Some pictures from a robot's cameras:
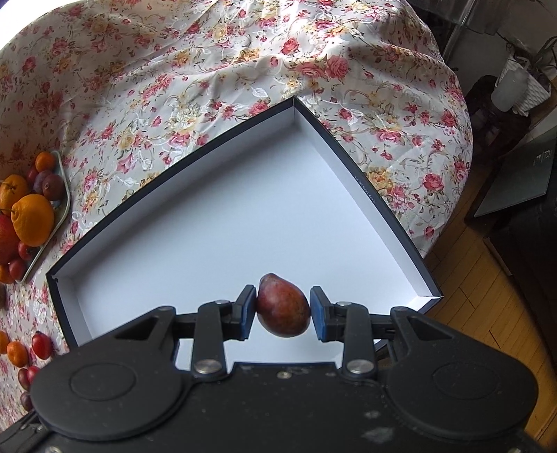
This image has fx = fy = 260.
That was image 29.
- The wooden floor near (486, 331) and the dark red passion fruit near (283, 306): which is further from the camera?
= wooden floor
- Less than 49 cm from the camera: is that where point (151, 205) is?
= Yes.
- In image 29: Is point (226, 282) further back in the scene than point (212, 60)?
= No.
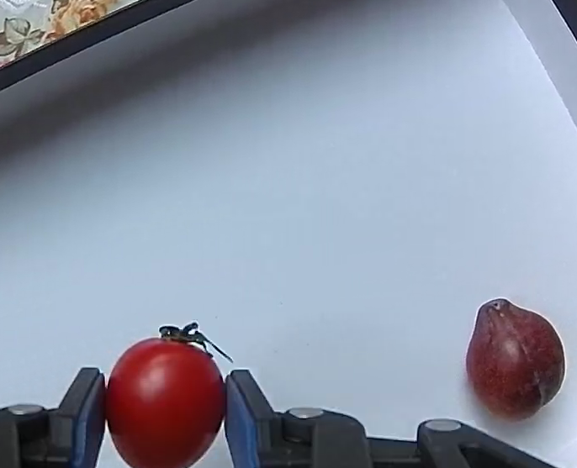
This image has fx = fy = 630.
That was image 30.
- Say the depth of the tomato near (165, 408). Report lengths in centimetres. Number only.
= 12.7
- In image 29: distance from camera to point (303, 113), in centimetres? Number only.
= 22.1
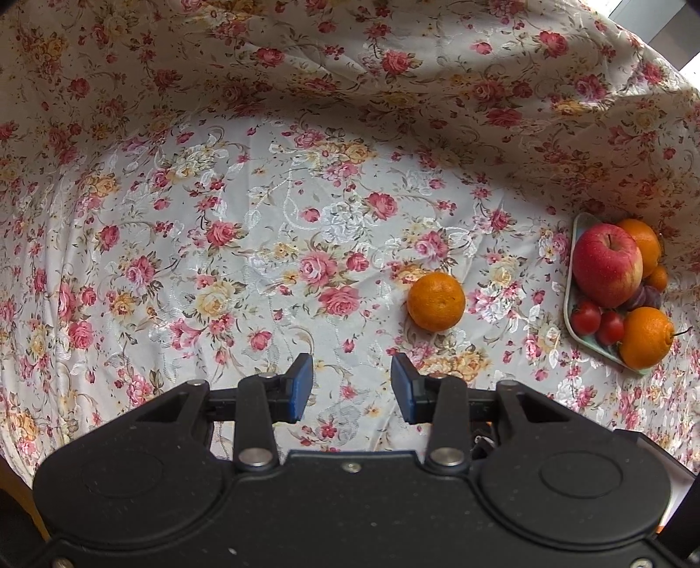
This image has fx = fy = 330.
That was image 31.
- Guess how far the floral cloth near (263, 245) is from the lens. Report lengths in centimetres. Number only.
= 24.8
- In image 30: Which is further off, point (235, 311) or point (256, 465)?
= point (235, 311)
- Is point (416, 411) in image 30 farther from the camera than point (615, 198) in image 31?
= No.
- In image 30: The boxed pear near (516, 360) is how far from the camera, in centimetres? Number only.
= 19.9
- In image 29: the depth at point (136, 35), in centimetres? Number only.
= 27.3
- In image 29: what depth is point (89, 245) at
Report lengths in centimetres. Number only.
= 21.0
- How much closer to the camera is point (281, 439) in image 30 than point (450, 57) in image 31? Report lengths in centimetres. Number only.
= 9.8
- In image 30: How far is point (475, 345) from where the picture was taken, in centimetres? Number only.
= 21.2
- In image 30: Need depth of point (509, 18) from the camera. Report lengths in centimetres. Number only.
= 24.8
